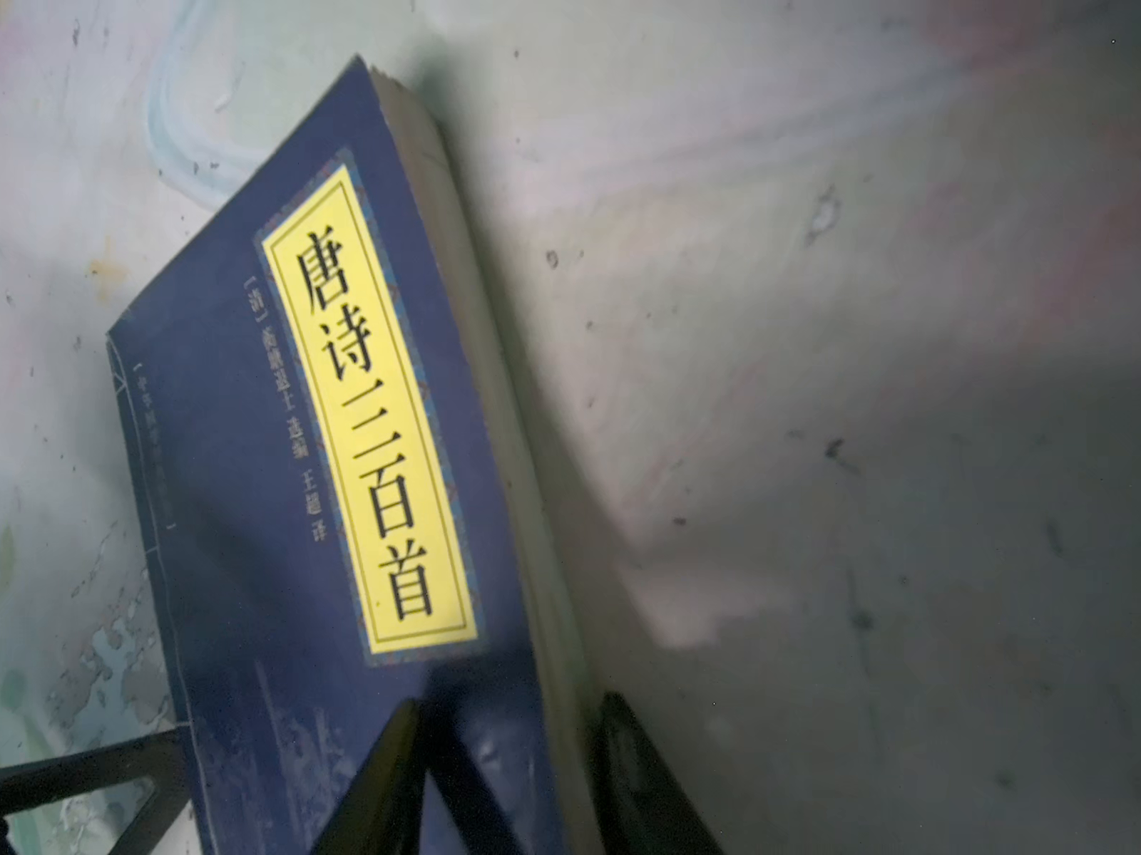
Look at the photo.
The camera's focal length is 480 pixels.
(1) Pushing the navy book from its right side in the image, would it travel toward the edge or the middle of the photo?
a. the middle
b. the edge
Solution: b
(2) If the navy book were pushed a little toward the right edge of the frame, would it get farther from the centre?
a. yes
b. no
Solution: b
